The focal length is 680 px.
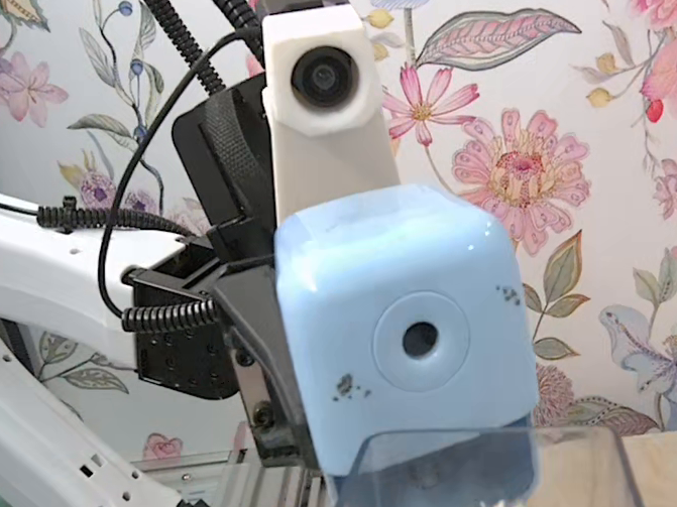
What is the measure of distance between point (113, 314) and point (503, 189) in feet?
1.583

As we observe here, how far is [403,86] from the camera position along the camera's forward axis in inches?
28.18

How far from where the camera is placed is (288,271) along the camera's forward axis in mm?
148

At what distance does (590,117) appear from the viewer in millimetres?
701

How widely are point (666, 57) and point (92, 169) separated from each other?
0.605 m

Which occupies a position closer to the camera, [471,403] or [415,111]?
[471,403]

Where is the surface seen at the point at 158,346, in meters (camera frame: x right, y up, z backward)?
(-0.082, -0.044, -0.352)

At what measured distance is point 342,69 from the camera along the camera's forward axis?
219 millimetres

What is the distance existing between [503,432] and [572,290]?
25.96 inches

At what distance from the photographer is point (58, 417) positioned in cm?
47.9

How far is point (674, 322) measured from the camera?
0.753 m

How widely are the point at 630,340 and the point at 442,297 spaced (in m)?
0.711

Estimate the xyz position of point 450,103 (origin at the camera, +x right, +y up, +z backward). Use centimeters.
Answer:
(12.3, 14.5, -71.5)

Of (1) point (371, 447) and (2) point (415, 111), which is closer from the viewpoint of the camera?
(1) point (371, 447)

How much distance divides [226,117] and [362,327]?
17.5 cm

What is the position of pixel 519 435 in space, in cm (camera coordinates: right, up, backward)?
(4.0, -3.7, -14.1)

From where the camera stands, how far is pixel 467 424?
0.151 m

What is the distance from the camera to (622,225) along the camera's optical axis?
0.728 metres

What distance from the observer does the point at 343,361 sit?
14.4 cm

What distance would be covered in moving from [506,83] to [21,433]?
517 mm
